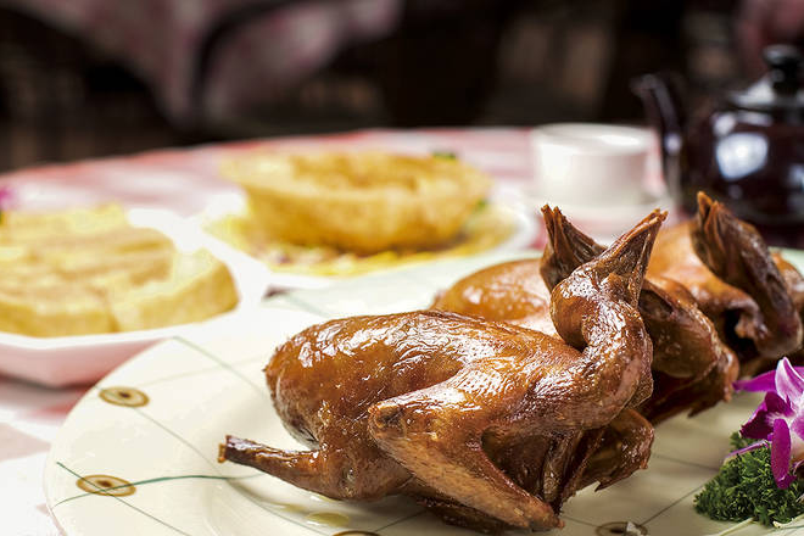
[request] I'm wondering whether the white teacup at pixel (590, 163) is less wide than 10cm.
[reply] yep
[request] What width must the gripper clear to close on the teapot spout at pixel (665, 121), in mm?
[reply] 24mm
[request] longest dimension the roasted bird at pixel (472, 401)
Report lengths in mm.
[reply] 181mm
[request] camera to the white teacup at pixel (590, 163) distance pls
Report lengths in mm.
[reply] 1121mm
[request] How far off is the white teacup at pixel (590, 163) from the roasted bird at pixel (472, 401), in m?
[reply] 0.490m
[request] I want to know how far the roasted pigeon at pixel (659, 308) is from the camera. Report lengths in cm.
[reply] 72.0cm
